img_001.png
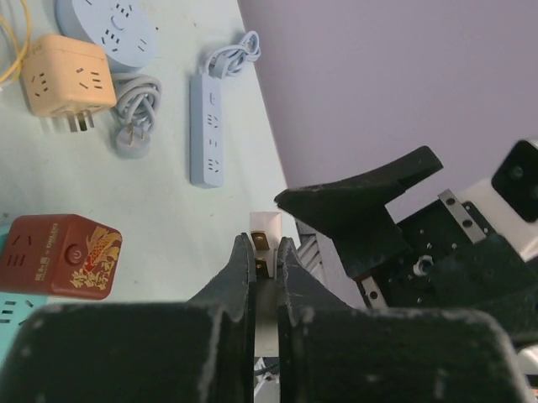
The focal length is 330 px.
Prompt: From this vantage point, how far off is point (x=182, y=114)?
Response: 47.7 cm

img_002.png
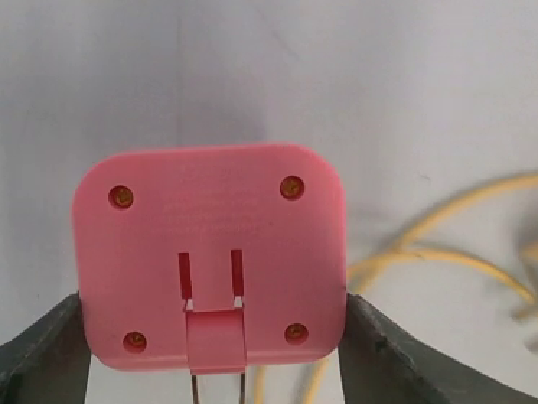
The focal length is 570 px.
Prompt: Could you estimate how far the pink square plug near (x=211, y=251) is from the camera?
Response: 13.0 cm

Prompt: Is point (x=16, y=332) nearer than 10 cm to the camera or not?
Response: No

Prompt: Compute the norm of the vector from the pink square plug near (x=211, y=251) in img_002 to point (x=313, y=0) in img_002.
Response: 9.6 cm

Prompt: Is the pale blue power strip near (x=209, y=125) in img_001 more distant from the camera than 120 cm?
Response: No

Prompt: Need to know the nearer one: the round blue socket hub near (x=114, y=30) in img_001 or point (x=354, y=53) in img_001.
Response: The round blue socket hub near (x=114, y=30) in img_001

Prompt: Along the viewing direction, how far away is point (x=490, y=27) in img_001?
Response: 56.5 cm

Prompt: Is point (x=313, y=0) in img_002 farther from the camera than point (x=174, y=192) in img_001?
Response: No

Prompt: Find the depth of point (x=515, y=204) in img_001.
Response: 20.9 cm

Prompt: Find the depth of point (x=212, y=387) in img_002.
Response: 19.5 cm

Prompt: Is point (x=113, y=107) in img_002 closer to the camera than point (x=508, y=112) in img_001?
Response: Yes

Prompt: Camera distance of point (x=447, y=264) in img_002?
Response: 20.3 cm

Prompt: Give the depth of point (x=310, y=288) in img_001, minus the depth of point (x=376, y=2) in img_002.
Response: -10.1 cm

